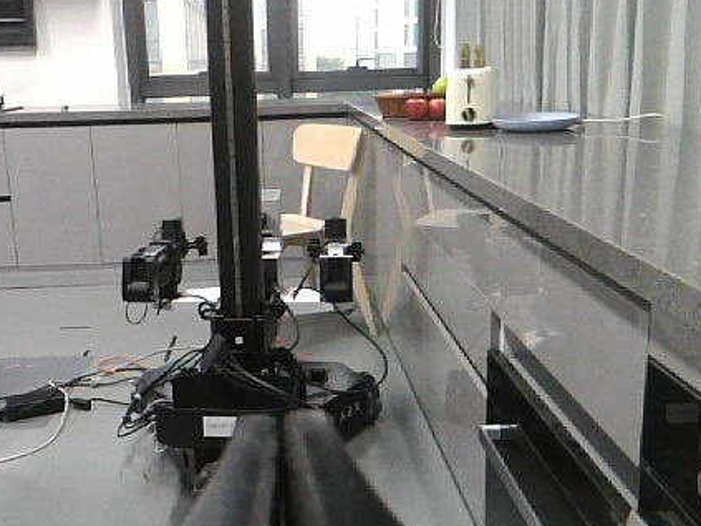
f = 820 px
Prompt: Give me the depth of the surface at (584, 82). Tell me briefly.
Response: The camera is separated from the surface at (584, 82) by 2.57 meters.

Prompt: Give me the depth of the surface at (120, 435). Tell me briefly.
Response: The camera is separated from the surface at (120, 435) by 2.30 meters.

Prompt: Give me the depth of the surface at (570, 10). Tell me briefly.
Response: The camera is separated from the surface at (570, 10) by 2.66 meters.

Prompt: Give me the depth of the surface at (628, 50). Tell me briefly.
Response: The camera is separated from the surface at (628, 50) by 2.26 meters.

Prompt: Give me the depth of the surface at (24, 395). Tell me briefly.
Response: The camera is separated from the surface at (24, 395) by 2.57 meters.

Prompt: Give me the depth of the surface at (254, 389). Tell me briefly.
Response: The camera is separated from the surface at (254, 389) by 2.01 meters.

